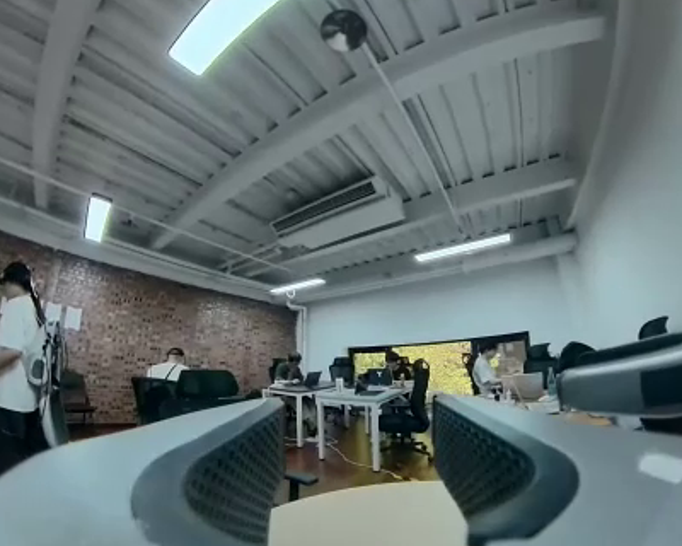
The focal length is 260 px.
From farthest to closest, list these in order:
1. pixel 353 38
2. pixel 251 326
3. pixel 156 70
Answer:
1. pixel 251 326
2. pixel 156 70
3. pixel 353 38

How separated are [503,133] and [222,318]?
462.2 cm

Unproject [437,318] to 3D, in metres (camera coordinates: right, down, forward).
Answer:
(1.566, 0.745, 4.002)

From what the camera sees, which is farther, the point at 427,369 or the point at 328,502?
the point at 427,369

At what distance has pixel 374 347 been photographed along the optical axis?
14.993 ft

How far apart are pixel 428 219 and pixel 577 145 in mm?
1590

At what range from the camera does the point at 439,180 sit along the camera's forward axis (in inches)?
75.31

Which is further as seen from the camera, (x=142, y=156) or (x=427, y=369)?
(x=427, y=369)

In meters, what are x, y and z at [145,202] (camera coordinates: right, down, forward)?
(-2.282, -0.813, 2.579)

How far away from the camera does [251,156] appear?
1.897 metres

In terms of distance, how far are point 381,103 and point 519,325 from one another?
3.544m

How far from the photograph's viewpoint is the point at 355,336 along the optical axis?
4.786 metres

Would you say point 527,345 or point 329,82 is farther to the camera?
point 527,345

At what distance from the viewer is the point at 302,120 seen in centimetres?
160.0

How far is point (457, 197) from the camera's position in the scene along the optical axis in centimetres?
243.6

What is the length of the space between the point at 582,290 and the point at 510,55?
123.94 inches

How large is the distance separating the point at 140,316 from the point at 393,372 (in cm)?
360.5

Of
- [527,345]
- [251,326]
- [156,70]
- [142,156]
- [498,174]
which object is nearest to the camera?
[156,70]

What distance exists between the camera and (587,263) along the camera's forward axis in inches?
89.45

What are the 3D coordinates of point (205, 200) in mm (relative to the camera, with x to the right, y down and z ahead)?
(-1287, -680, 2255)

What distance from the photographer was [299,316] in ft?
17.395

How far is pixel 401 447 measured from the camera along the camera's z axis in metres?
2.587

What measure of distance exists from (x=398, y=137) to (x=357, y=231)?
115.6 cm
